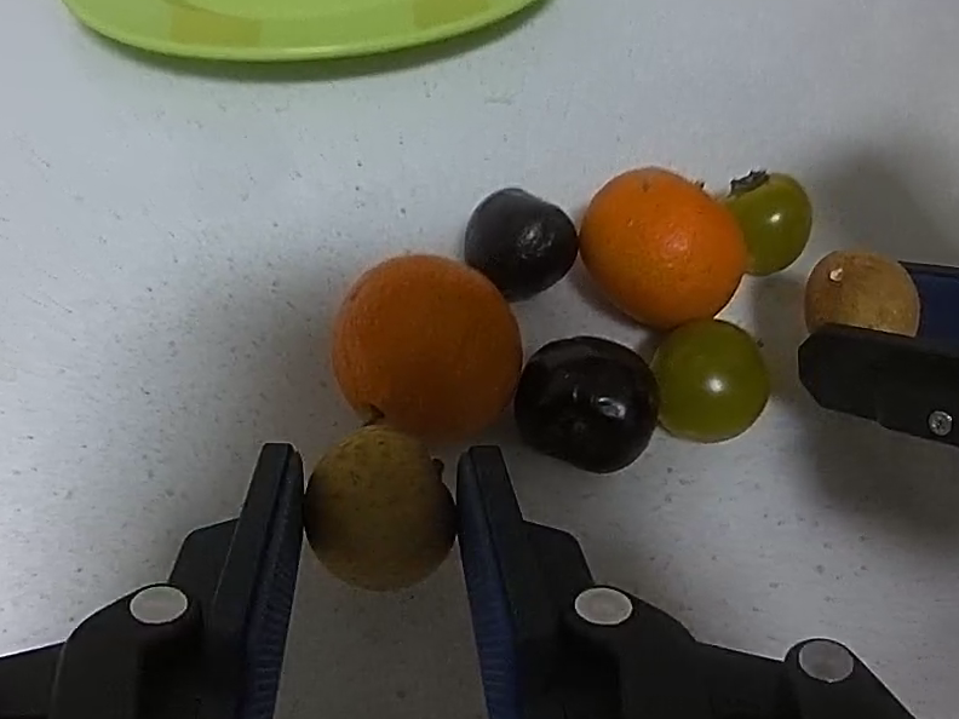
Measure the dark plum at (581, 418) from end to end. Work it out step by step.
Physical size ≈ 2.7 cm
Endpoints: (566, 463), (610, 340)
Size in the image = √((610 − 566)² + (463 − 340)²) = 131 px
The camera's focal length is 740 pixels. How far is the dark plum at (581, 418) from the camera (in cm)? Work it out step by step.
Distance = focal length × physical size / size in the image = 740 × 2.7 / 131 = 15.3 cm
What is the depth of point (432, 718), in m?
0.12
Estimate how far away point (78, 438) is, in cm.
16.2
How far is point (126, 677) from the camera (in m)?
0.07
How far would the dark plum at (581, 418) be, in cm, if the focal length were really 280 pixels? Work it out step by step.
Distance = focal length × physical size / size in the image = 280 × 2.7 / 131 = 5.8 cm
